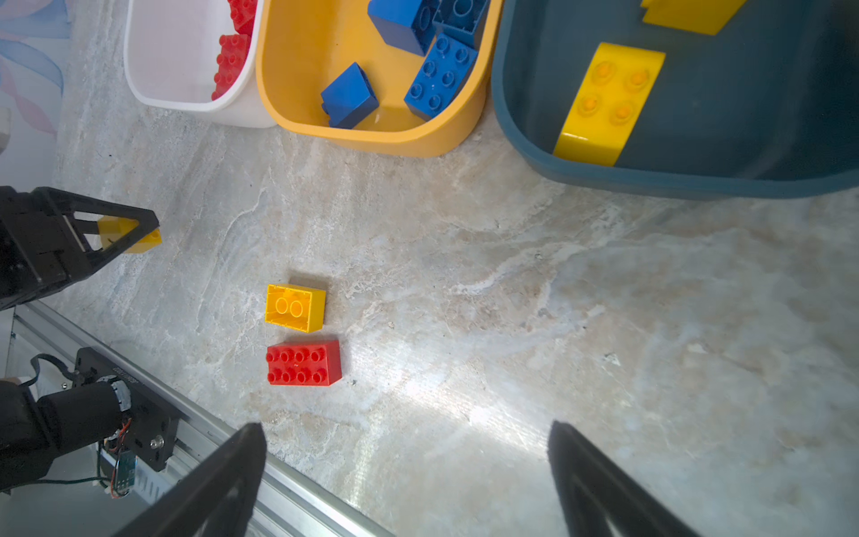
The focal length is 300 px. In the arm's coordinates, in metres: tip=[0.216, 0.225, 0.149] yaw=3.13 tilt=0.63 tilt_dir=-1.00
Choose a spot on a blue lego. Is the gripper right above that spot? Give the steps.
Blue lego: pixel (445, 70)
Going straight down, the gripper lands at: (473, 349)
Offset right in the picture: about -0.012 m
Offset up in the picture: about 0.183 m
Picture right, in the arm's axes = (cos(yaw), sin(yaw)) = (cos(3.13), sin(3.13)) = (-1.000, 0.012)
Picture up, in the arm's axes = (-sin(yaw), cos(yaw)) = (-0.012, -1.000)
Move = offset right * picture right + offset up * picture up = -0.012 * (-1.000, 0.012) + 0.183 * (-0.012, -1.000) = (0.010, -0.183) m
New position = tip + move = (0.216, 0.225) + (0.010, -0.183) = (0.226, 0.042) m
Distance to move = sqrt(0.010^2 + (-0.183)^2) = 0.183 m
Lined up (within 0.02 m)? 0.183 >= 0.02, so no
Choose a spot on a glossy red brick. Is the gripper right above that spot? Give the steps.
Glossy red brick: pixel (302, 364)
Going straight down, the gripper lands at: (473, 349)
Offset right in the picture: about -0.140 m
Offset up in the picture: about -0.019 m
Picture right, in the arm's axes = (cos(yaw), sin(yaw)) = (cos(3.13), sin(3.13)) = (-1.000, 0.012)
Picture up, in the arm's axes = (-sin(yaw), cos(yaw)) = (-0.012, -1.000)
Move = offset right * picture right + offset up * picture up = -0.140 * (-1.000, 0.012) + (-0.019) * (-0.012, -1.000) = (0.140, 0.017) m
New position = tip + move = (0.216, 0.225) + (0.140, 0.017) = (0.356, 0.242) m
Distance to move = sqrt(0.140^2 + 0.017^2) = 0.141 m
Lined up (within 0.02 m)? 0.141 >= 0.02, so no
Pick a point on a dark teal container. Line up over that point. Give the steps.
Dark teal container: pixel (747, 125)
Going straight down, the gripper lands at: (473, 349)
Offset right in the picture: about 0.152 m
Offset up in the picture: about 0.127 m
Picture right, in the arm's axes = (cos(yaw), sin(yaw)) = (cos(3.13), sin(3.13)) = (-1.000, 0.012)
Picture up, in the arm's axes = (-sin(yaw), cos(yaw)) = (-0.012, -1.000)
Move = offset right * picture right + offset up * picture up = 0.152 * (-1.000, 0.012) + 0.127 * (-0.012, -1.000) = (-0.154, -0.125) m
New position = tip + move = (0.216, 0.225) + (-0.154, -0.125) = (0.062, 0.100) m
Distance to move = sqrt((-0.154)^2 + (-0.125)^2) = 0.198 m
Lined up before moving (within 0.02 m)? 0.198 >= 0.02, so no
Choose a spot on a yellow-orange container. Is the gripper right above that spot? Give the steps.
Yellow-orange container: pixel (317, 36)
Going straight down, the gripper lands at: (473, 349)
Offset right in the picture: about -0.118 m
Offset up in the picture: about 0.235 m
Picture right, in the arm's axes = (cos(yaw), sin(yaw)) = (cos(3.13), sin(3.13)) = (-1.000, 0.012)
Picture up, in the arm's axes = (-sin(yaw), cos(yaw)) = (-0.012, -1.000)
Move = offset right * picture right + offset up * picture up = -0.118 * (-1.000, 0.012) + 0.235 * (-0.012, -1.000) = (0.115, -0.236) m
New position = tip + move = (0.216, 0.225) + (0.115, -0.236) = (0.331, -0.011) m
Distance to move = sqrt(0.115^2 + (-0.236)^2) = 0.263 m
Lined up (within 0.02 m)? 0.263 >= 0.02, so no
